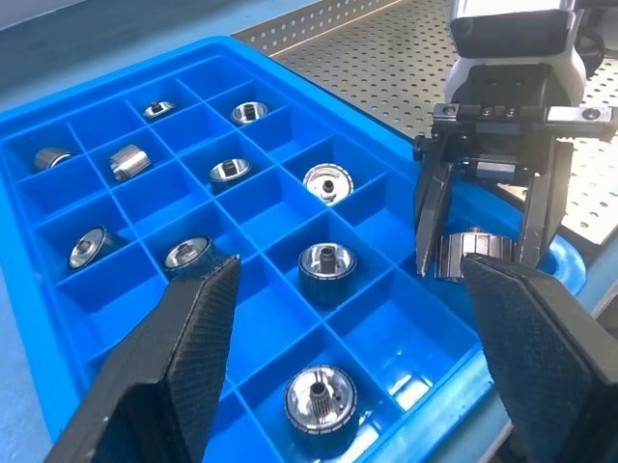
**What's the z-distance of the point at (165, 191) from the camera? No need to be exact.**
0.28 m

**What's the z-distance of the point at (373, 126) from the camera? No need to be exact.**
0.25 m

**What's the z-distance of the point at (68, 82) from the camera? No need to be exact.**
0.45 m

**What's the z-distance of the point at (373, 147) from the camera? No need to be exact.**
0.25 m

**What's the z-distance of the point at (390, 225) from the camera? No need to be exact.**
0.26 m

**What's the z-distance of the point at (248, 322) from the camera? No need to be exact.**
0.22 m

